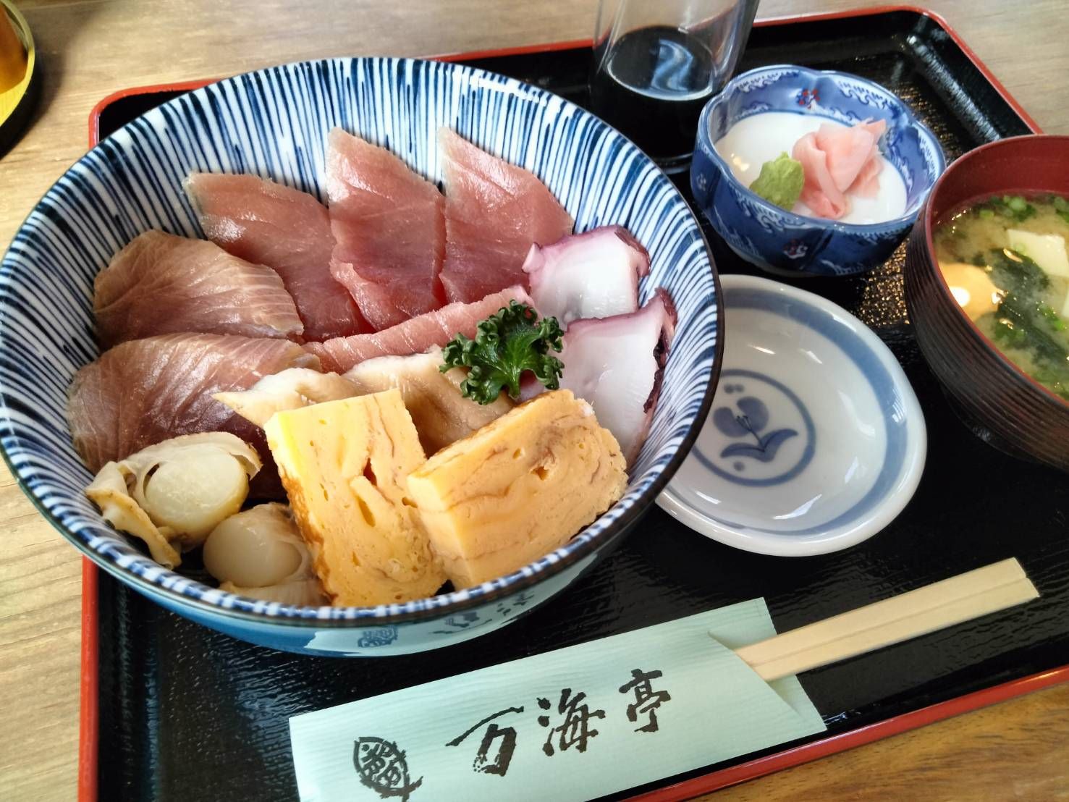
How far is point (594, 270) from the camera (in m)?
0.266
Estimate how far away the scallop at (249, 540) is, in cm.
21.7
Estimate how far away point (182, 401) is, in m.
0.240
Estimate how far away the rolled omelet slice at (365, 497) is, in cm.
20.9
